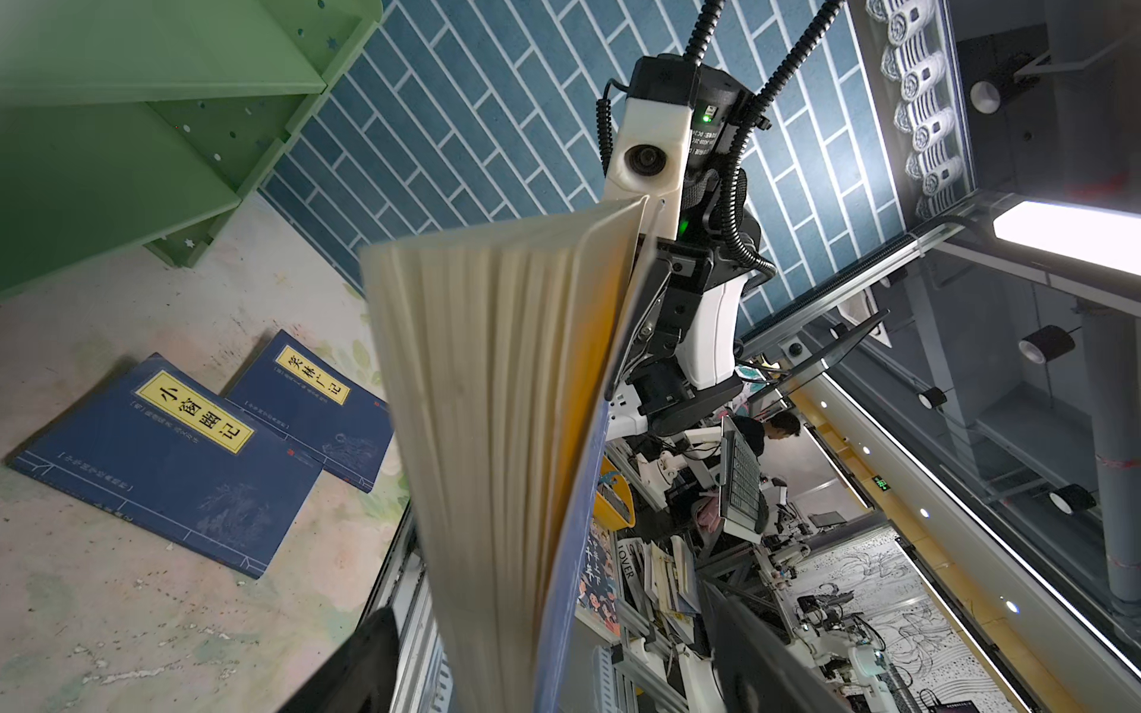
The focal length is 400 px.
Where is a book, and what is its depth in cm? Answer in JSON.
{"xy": [290, 390], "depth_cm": 49.1}
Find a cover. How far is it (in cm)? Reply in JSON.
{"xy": [156, 451], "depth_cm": 35.5}
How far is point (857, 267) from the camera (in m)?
0.737
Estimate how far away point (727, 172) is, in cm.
25.5
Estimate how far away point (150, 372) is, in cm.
37.6
